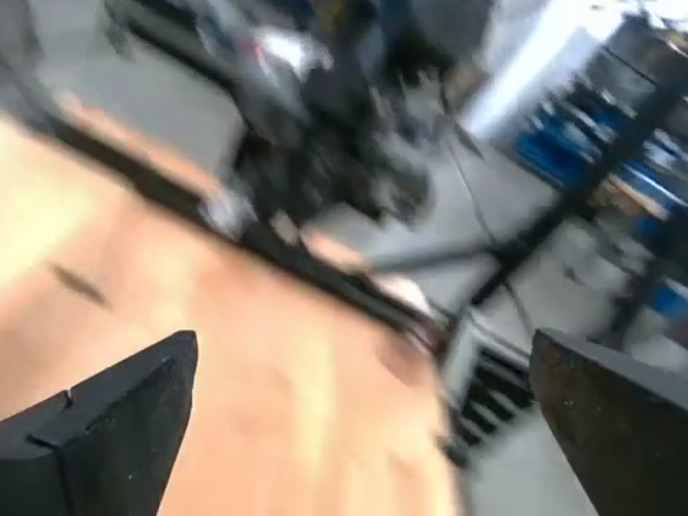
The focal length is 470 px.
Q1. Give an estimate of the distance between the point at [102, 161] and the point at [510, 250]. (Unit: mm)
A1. Around 631 mm

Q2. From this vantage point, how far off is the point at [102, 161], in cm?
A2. Around 67.7 cm

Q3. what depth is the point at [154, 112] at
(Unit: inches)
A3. Around 105.5 in

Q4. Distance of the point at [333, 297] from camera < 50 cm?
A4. No

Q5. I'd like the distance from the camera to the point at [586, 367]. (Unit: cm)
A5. Around 8.7 cm

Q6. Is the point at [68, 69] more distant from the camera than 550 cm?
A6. No

